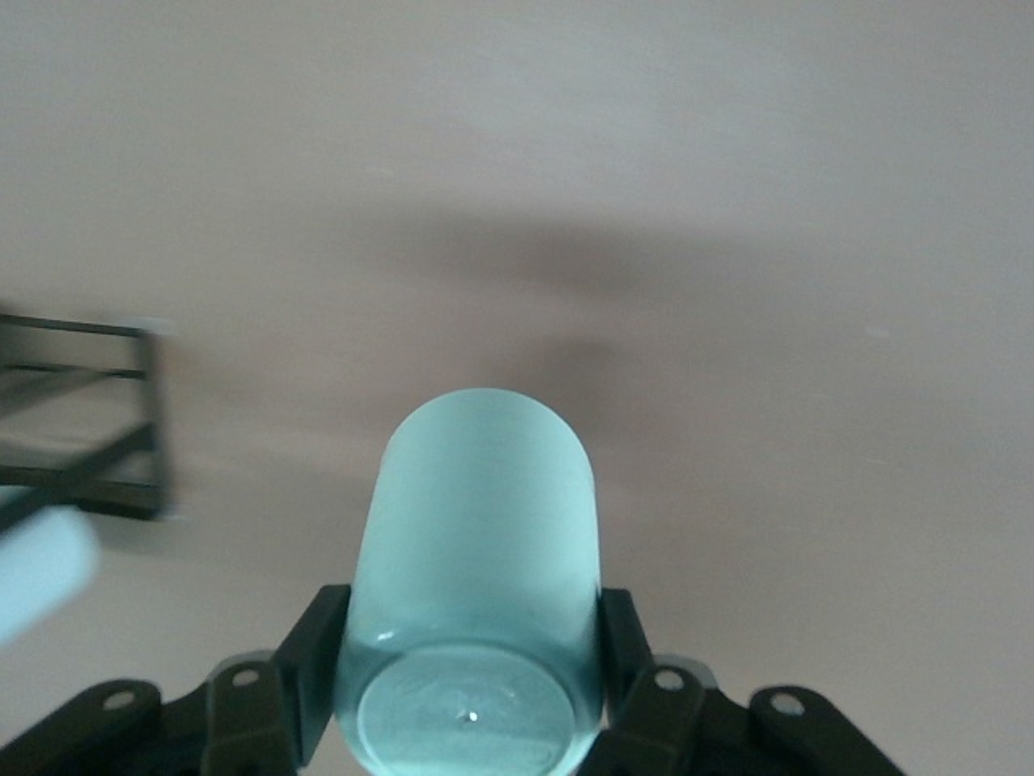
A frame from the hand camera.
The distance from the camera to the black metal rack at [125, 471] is 40.6 centimetres.
